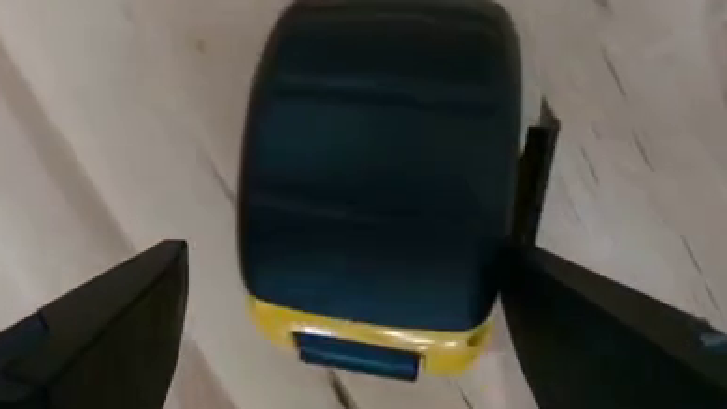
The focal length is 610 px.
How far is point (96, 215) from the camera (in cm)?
20.1
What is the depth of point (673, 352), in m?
0.066
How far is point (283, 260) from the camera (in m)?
0.105
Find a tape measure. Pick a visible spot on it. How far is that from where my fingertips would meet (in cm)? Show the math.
Where the fingertips would meet: pixel (349, 260), depth ≈ 10.9 cm
Tape measure: pixel (380, 172), depth ≈ 10.1 cm
Ahead = object depth − fingertip depth = 10.1 − 10.9 = -0.8 cm
Right of the fingertips ≈ 0.4 cm
Down from the fingertips ≈ -1.6 cm
Total distance = √(ahead² + right² + down²) = √((-0.8)² + 0.4² + (-1.6)²) = 1.8 cm
